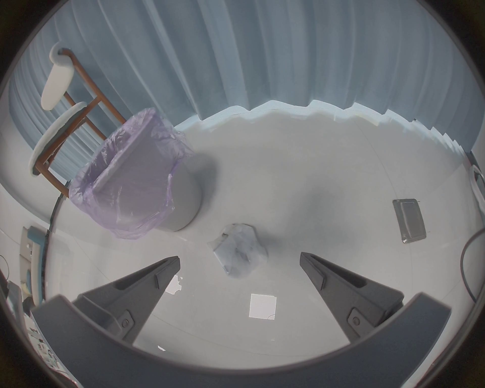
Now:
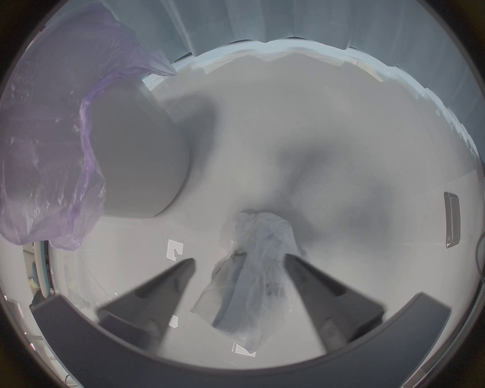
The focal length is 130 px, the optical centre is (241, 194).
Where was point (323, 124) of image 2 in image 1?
[279, 174]
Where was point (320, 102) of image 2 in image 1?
[280, 159]
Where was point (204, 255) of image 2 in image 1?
[208, 251]
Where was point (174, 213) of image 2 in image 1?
[191, 228]
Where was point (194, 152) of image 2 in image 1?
[204, 193]
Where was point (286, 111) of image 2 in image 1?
[258, 167]
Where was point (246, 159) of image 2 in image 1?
[234, 197]
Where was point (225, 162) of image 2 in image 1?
[222, 199]
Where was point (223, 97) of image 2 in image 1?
[221, 157]
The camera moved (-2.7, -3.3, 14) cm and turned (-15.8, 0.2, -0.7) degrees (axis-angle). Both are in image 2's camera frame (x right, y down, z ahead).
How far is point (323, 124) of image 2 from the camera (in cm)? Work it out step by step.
Same point in image 1: (279, 174)
Lens distortion: too large to triangulate
Estimated depth ~ 16.5 cm
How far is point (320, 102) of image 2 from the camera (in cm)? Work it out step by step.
Same point in image 1: (280, 159)
Lens distortion: too large to triangulate
Estimated depth ~ 17.5 cm
